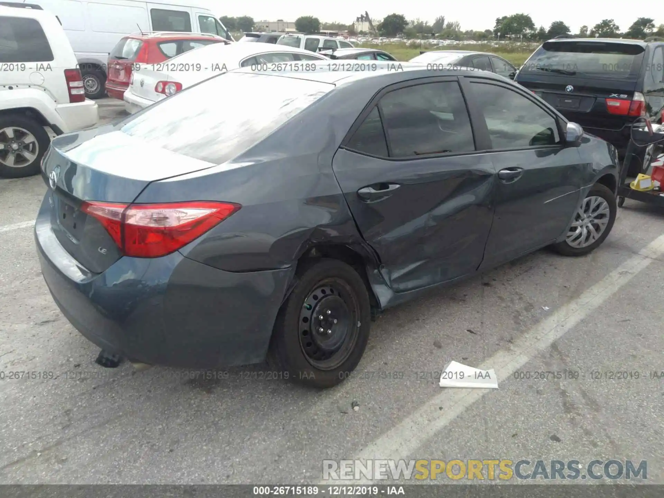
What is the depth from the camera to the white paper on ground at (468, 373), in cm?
297.9
